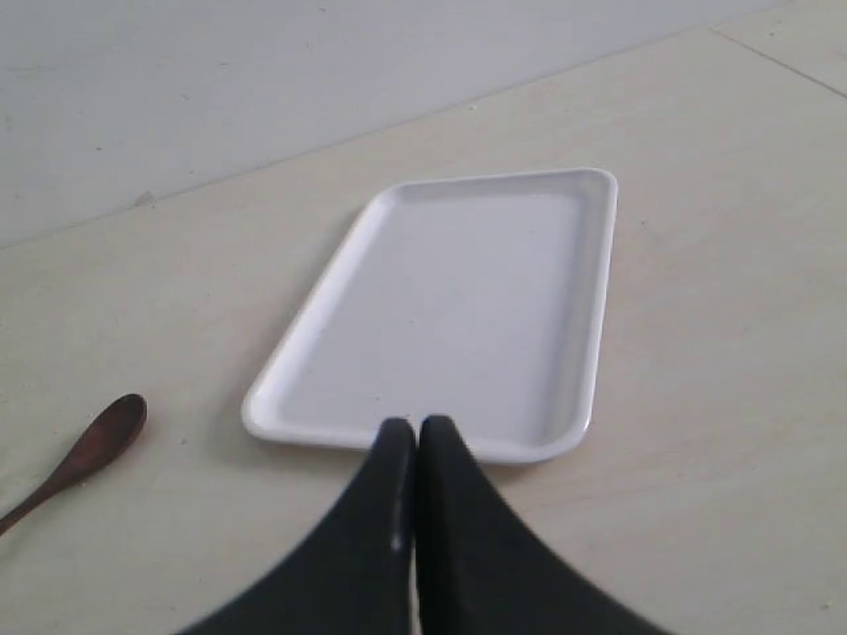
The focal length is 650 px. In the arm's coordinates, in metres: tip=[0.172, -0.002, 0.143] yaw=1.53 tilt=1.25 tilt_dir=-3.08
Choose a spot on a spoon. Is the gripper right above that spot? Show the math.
Spoon: at (119, 423)
Going straight down, the gripper lands: below the image
Offset right in the image ≈ -0.228 m
Offset up in the image ≈ 0.178 m
Image right, in the arm's axes = (cos(yaw), sin(yaw)) = (cos(1.53), sin(1.53)) = (0.041, 0.999)
Image up, in the arm's axes = (-sin(yaw), cos(yaw)) = (-0.999, 0.041)
Move = offset right × image right + offset up × image up = -0.228 × (0.041, 0.999) + 0.178 × (-0.999, 0.041) = (-0.187, -0.220) m
Goal = tip + move = (0.172, -0.002) + (-0.187, -0.220) = (-0.015, -0.222) m
Distance to move = √((-0.187)² + (-0.220)²) = 0.289 m
Lined up (within 0.02 m)? 0.289 ≥ 0.02, so no
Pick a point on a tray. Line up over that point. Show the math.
Tray: at (457, 303)
Going straight down, the gripper lands: below the image
Offset right in the image ≈ -0.023 m
Offset up in the image ≈ 0.240 m
Image right, in the arm's axes = (cos(yaw), sin(yaw)) = (cos(1.53), sin(1.53)) = (0.041, 0.999)
Image up, in the arm's axes = (-sin(yaw), cos(yaw)) = (-0.999, 0.041)
Move = offset right × image right + offset up × image up = -0.023 × (0.041, 0.999) + 0.240 × (-0.999, 0.041) = (-0.241, -0.013) m
Goal = tip + move = (0.172, -0.002) + (-0.241, -0.013) = (-0.069, -0.015) m
Distance to move = √((-0.241)² + (-0.013)²) = 0.241 m
Lined up already (within 0.02 m)? 0.241 ≥ 0.02, so no
